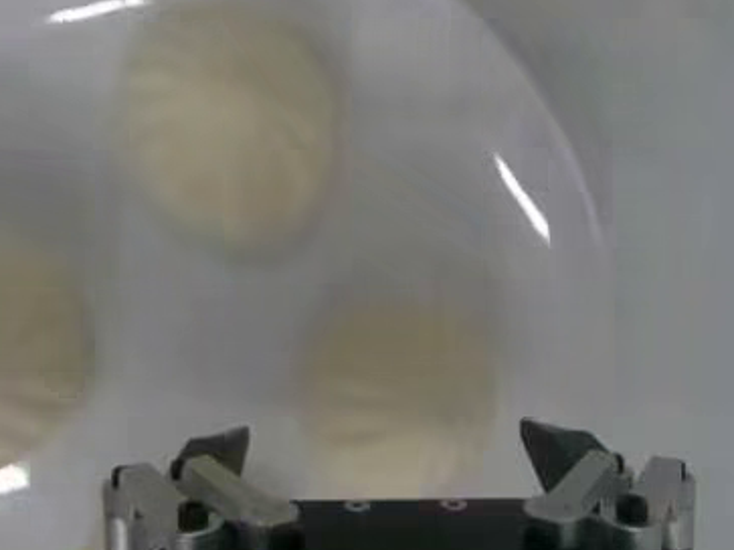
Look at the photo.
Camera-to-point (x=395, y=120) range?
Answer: 26.2 cm.
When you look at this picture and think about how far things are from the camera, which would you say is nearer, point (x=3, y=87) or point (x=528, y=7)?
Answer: Point (x=3, y=87).
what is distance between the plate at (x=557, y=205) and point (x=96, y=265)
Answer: 18.1 cm.
